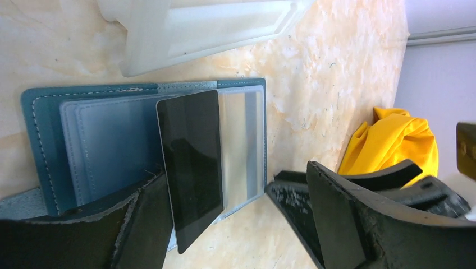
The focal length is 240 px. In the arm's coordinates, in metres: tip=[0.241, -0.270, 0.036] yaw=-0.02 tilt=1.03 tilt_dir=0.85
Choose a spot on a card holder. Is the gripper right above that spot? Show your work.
Card holder: at (39, 140)
Going straight down, the gripper lands at: (219, 160)
Error right in the image: about -0.091 m
Error up in the image: about 0.024 m
Image right, in the arm's axes = (cos(yaw), sin(yaw)) = (cos(-0.02), sin(-0.02)) = (1.000, -0.020)
Image up, in the arm's axes = (-sin(yaw), cos(yaw)) = (0.020, 1.000)
Move = error right * image right + error up * image up = -0.091 * (1.000, -0.020) + 0.024 * (0.020, 1.000) = (-0.091, 0.026) m
Target = tip + move = (0.241, -0.270) + (-0.091, 0.026) = (0.150, -0.244) m
Distance to move = sqrt((-0.091)^2 + 0.026^2) = 0.095 m
Lined up (within 0.02 m)? 0.095 >= 0.02, so no
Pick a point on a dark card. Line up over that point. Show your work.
Dark card: at (191, 162)
Going straight down, the gripper lands at: (219, 160)
Error right in the image: about -0.027 m
Error up in the image: about 0.004 m
Image right, in the arm's axes = (cos(yaw), sin(yaw)) = (cos(-0.02), sin(-0.02)) = (1.000, -0.020)
Image up, in the arm's axes = (-sin(yaw), cos(yaw)) = (0.020, 1.000)
Move = error right * image right + error up * image up = -0.027 * (1.000, -0.020) + 0.004 * (0.020, 1.000) = (-0.027, 0.005) m
Target = tip + move = (0.241, -0.270) + (-0.027, 0.005) = (0.214, -0.265) m
Distance to move = sqrt((-0.027)^2 + 0.005^2) = 0.027 m
Lined up before moving (within 0.02 m)? 0.027 >= 0.02, so no
